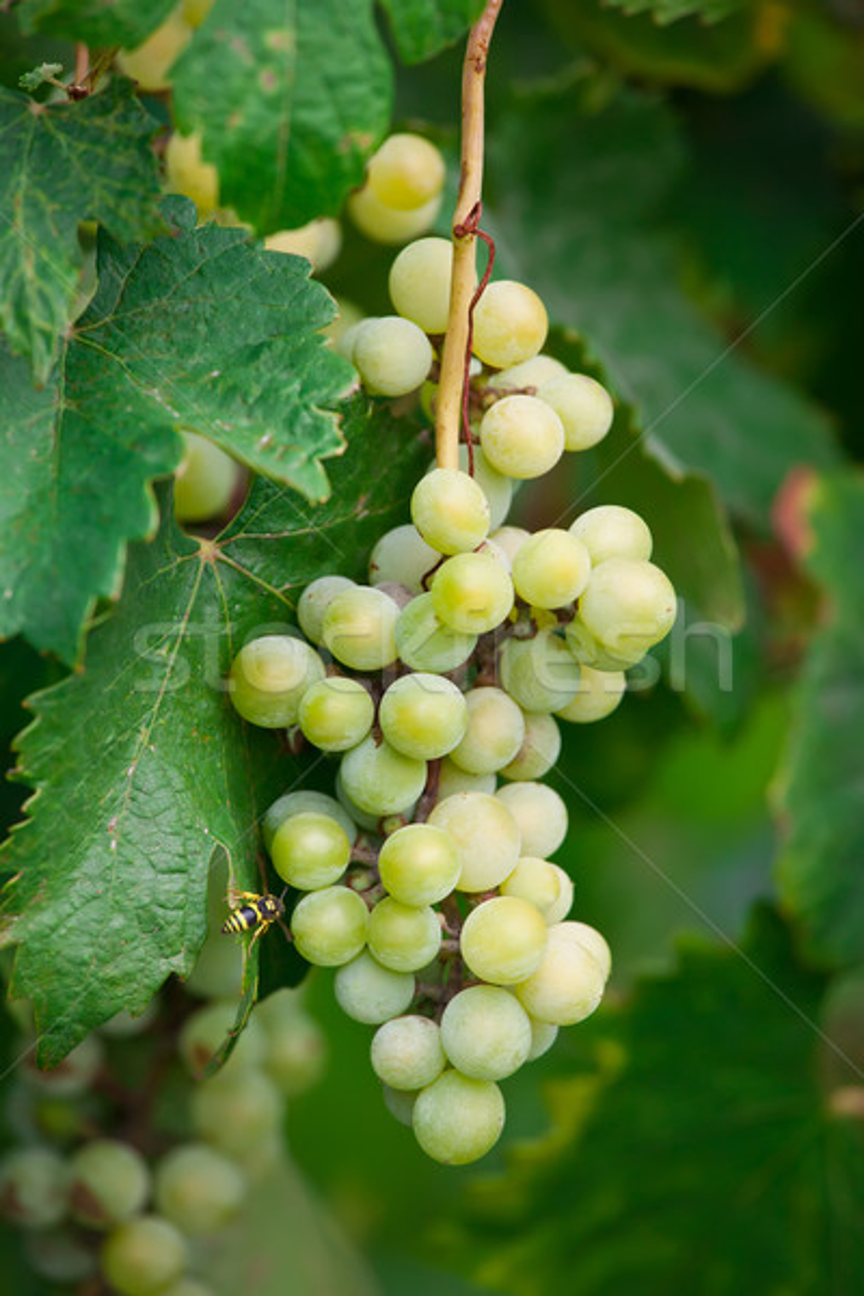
How far off is the unripe grape near (487, 1033) from whoever took this picture? 34.6 centimeters
How far off is the bunch of grapes near (456, 724) from whoever took this picture? 34.8 centimeters
How far off is the green grape near (562, 983) from whoever took this picture? 35.3 centimeters
How far off is the point at (277, 584) from whoever took this picture? 37.7 centimeters
How far off is the point at (258, 616) from whoever took this picture? 37.6 centimeters
How far off is the point at (35, 860) from whoever took this picture? 35.1 centimeters
So how far away from us is the point at (189, 87) in this picture? 32.1 centimeters
